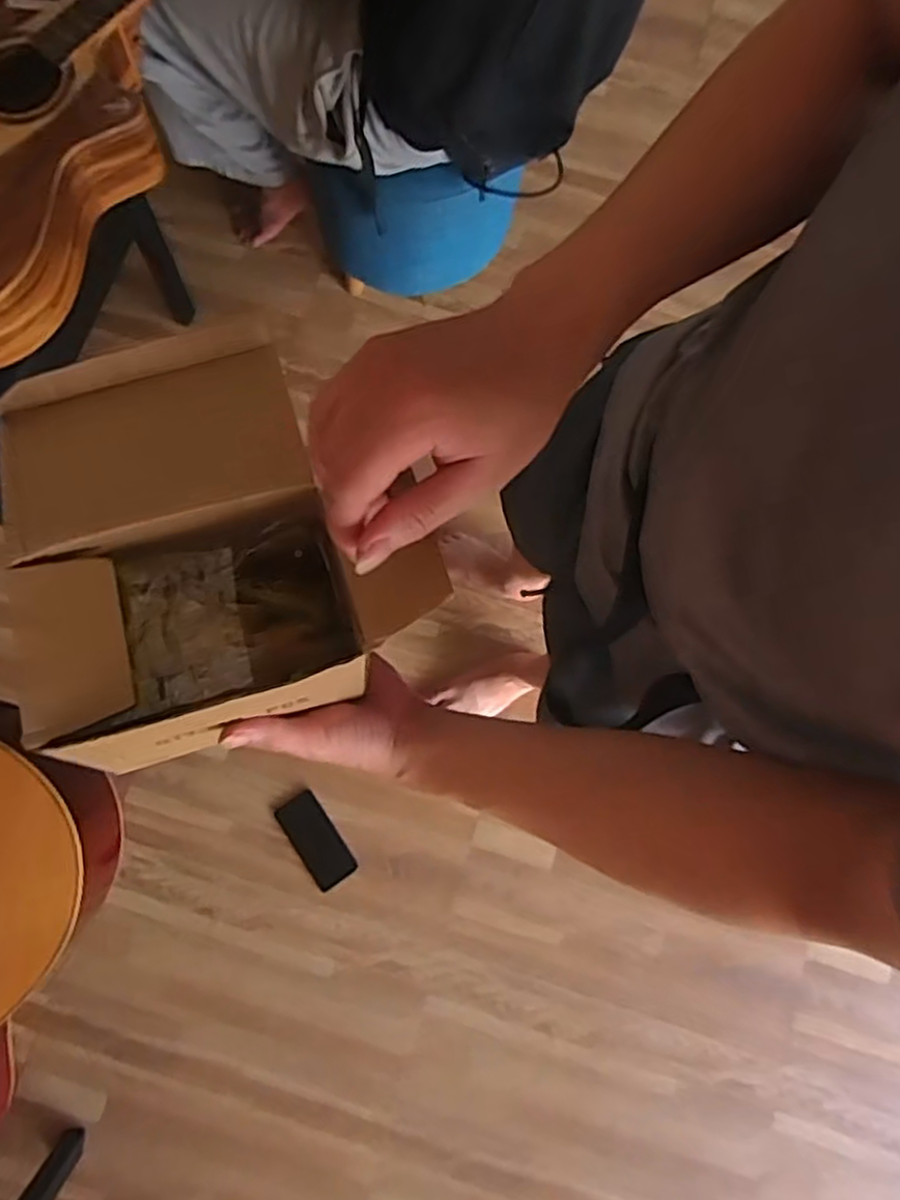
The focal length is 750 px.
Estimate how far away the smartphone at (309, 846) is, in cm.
134.0
